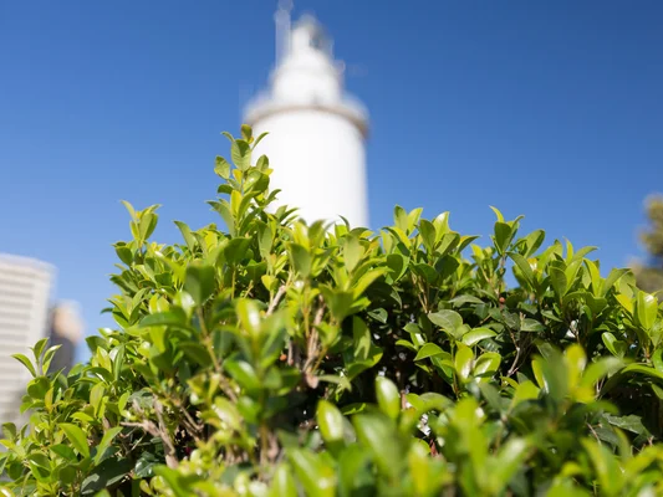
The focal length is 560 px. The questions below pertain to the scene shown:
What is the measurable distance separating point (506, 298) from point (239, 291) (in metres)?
0.77

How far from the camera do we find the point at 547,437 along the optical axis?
986 mm

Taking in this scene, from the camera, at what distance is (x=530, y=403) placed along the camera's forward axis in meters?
0.97

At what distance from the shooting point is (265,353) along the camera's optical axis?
93cm

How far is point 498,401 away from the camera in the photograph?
1.04 metres

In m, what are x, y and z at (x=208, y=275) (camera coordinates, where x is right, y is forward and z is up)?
(-0.23, 1.06, -0.05)

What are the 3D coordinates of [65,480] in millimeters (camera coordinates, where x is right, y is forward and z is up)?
(-621, 1309, -542)

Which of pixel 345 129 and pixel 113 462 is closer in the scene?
pixel 113 462

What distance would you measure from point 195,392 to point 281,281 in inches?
17.6

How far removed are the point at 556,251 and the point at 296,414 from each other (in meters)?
0.98

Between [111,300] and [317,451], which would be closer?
[317,451]

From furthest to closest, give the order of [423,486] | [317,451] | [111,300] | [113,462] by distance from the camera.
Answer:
[111,300]
[113,462]
[317,451]
[423,486]

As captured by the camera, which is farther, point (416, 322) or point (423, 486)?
point (416, 322)

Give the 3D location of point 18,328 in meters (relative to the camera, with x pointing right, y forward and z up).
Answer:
(-43.15, 77.38, -11.05)

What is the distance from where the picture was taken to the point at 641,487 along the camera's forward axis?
88 cm

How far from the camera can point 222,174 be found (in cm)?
159

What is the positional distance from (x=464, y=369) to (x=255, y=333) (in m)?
0.59

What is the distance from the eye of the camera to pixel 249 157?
1582 millimetres

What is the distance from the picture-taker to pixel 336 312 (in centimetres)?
109

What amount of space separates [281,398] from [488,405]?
1.42ft

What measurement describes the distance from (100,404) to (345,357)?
0.69 meters

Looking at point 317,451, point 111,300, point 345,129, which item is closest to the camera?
point 317,451

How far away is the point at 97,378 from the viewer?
1.59m
